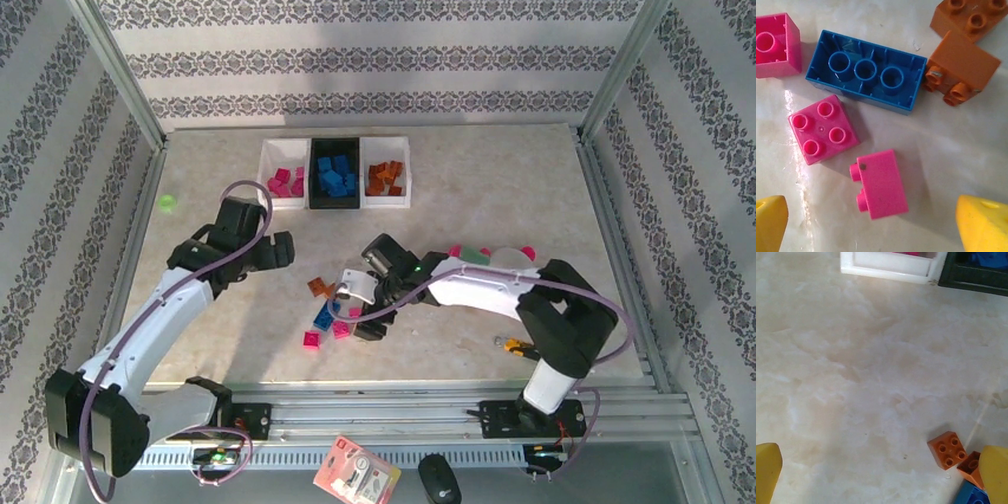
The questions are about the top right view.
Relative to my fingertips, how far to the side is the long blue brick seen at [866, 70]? Left: 3 millimeters
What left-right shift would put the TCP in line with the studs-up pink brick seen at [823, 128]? Left: 28 millimeters
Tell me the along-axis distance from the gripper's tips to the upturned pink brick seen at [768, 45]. 72 millimeters
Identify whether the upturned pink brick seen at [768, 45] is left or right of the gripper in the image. Left
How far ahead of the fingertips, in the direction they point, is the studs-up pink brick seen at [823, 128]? 38 millimeters
